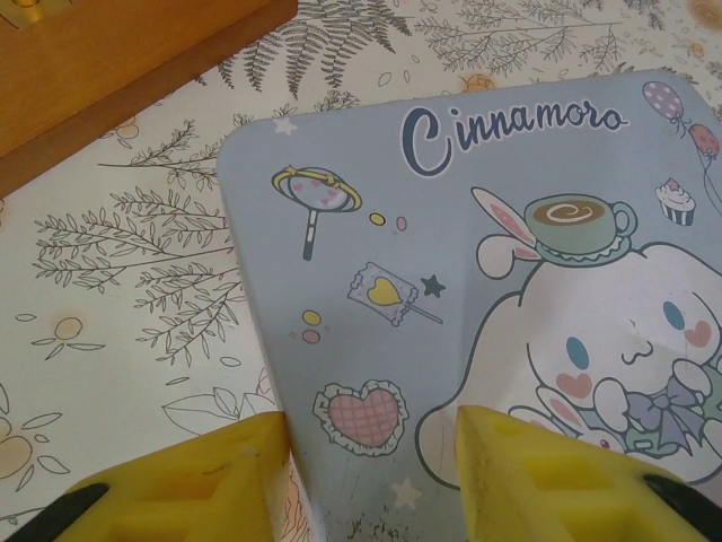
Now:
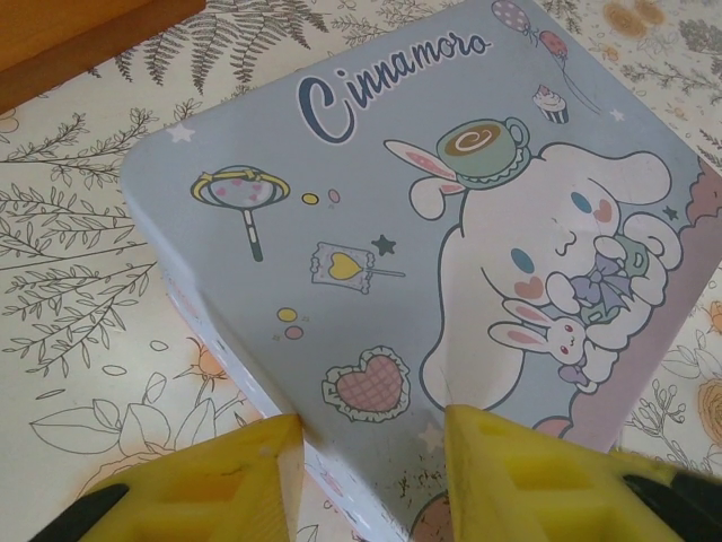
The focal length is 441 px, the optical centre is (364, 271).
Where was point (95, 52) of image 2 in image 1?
[202, 61]
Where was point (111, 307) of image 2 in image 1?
[224, 303]
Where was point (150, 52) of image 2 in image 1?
[249, 59]
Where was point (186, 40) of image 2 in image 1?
[280, 46]
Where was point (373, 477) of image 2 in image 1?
moved
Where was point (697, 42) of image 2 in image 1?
out of view
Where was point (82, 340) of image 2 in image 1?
[202, 332]
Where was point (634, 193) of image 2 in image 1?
out of view
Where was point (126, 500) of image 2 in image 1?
on the gripper
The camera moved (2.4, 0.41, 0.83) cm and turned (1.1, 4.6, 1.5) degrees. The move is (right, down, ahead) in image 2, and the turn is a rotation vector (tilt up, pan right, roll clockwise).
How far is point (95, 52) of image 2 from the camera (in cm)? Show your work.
Same point in image 1: (202, 61)
Lens distortion: small
With the camera's turn undone = (202, 61) rotated by (-1.1, -4.6, -1.5) degrees = (157, 69)
Shift in x = 157 - 95 = 62 px
Pixels from centre = 157 - 364 = -207 px
Depth = (focal length × move right - pixels from centre × move ahead) / shift = (441 × 2.4 - (-207) × 0.83) / 62 = (1058.4 - (-171.81)) / 62 = 1230.21 / 62 = 19.8 cm
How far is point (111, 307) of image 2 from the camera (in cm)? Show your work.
Same point in image 1: (224, 303)
Lens distortion: small
With the camera's turn undone = (224, 303) rotated by (-1.1, -4.6, -1.5) degrees = (185, 317)
Shift in x = 185 - 111 = 74 px
Pixels from centre = 185 - 364 = -179 px
Depth = (focal length × move right - pixels from centre × move ahead) / shift = (441 × 2.4 - (-179) × 0.83) / 74 = (1058.4 - (-148.57)) / 74 = 1206.97 / 74 = 16.3 cm
